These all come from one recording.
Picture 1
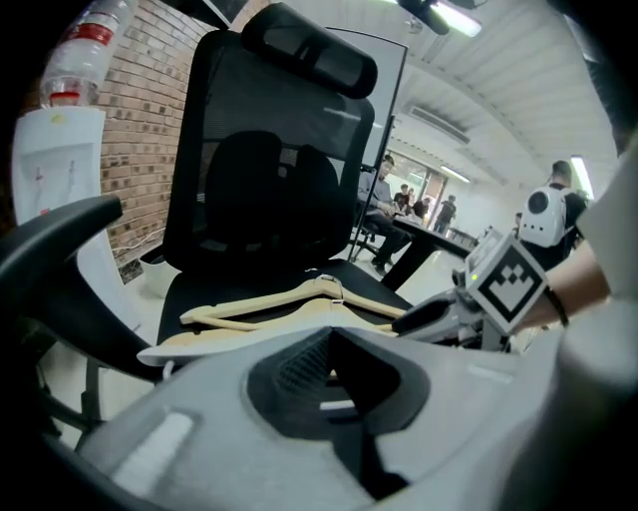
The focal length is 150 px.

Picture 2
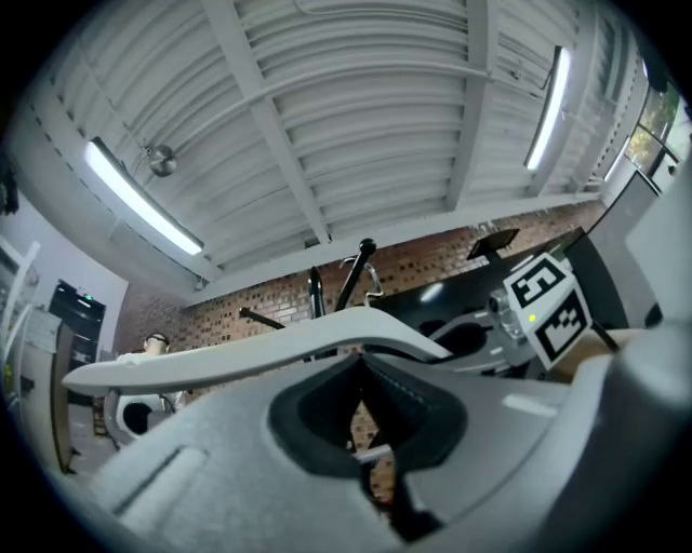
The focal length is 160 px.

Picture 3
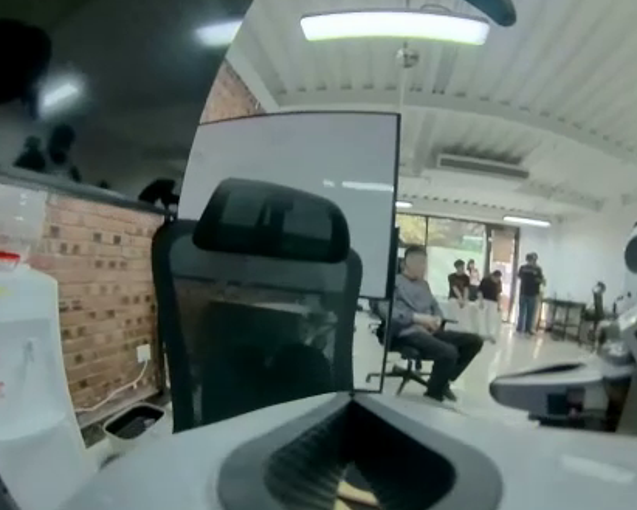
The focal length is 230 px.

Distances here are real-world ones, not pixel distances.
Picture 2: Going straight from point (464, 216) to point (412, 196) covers 62 centimeters.
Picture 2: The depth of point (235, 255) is 169 centimeters.
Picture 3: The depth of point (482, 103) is 188 centimeters.
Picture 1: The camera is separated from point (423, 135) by 244 centimeters.
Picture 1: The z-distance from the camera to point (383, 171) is 139 centimeters.
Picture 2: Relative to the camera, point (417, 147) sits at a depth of 108 centimeters.
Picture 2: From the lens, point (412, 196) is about 150 centimeters away.
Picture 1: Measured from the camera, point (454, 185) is 318 centimeters away.
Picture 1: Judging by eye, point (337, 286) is 31 centimeters from the camera.
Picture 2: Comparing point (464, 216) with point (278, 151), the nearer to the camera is point (278, 151).
